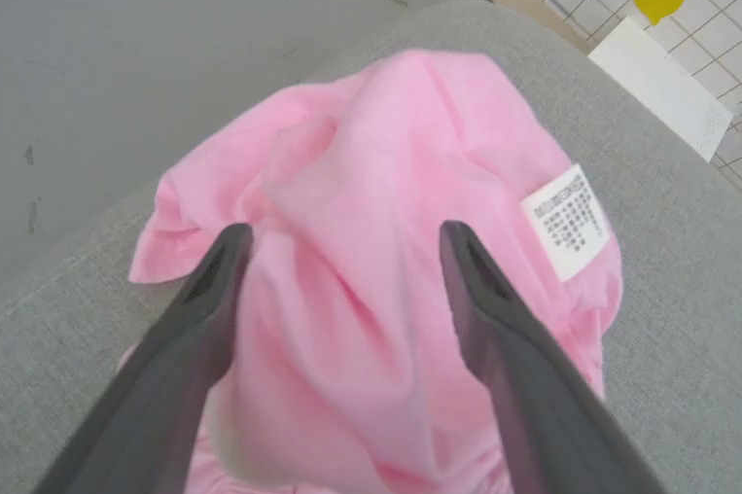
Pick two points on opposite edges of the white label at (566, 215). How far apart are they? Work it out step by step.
Physical size ≈ 2.4 cm
Opposite edges: (550, 183), (590, 263)
Apparent size = √((590 − 550)² + (263 − 183)²) = 89 px
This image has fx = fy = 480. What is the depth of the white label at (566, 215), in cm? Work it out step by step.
Distance = focal length × physical size / apparent size = 480 × 2.4 / 89 = 12.9 cm
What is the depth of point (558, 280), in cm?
12.1
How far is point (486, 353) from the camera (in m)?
0.08
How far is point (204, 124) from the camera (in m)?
0.62
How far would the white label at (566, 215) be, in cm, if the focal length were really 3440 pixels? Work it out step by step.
Distance = focal length × physical size / apparent size = 3440 × 2.4 / 89 = 92.8 cm
